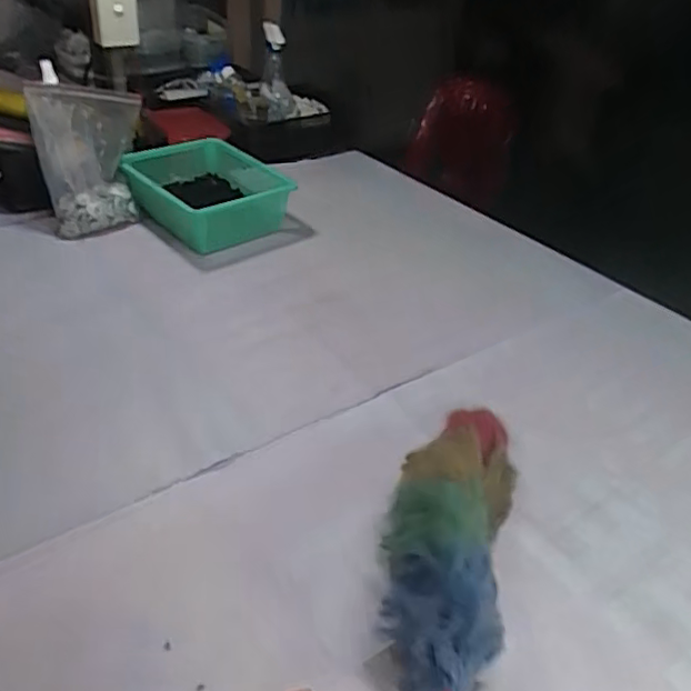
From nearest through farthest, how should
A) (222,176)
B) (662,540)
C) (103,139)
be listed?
(662,540), (103,139), (222,176)

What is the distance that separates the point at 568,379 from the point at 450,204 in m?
0.521

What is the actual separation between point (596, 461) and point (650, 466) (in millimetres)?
73

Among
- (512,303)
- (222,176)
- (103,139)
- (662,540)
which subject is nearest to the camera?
(662,540)

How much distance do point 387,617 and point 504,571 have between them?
0.464 feet

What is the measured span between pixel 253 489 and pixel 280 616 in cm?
15.6

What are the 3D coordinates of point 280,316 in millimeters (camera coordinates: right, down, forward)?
(-101, -46, 1010)

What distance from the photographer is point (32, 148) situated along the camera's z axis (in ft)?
3.829

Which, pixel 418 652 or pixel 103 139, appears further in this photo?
pixel 103 139

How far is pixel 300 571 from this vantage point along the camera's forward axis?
68.5cm

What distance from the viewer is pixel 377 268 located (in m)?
1.226

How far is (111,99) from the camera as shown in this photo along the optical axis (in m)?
1.093

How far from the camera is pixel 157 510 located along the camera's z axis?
28.92 inches

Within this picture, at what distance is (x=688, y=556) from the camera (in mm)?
721

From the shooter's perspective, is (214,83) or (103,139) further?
(214,83)

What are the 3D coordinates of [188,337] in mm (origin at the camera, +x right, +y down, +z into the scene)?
(-246, -13, 1015)

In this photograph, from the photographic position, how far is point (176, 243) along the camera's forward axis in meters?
1.172

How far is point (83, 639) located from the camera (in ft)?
1.998

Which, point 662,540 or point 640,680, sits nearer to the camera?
point 640,680

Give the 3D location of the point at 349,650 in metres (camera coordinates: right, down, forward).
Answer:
(0.004, 0.285, 0.608)

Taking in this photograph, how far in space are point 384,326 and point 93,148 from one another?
63.2 centimetres

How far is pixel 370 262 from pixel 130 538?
27.52 inches

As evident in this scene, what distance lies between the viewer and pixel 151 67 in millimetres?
1559
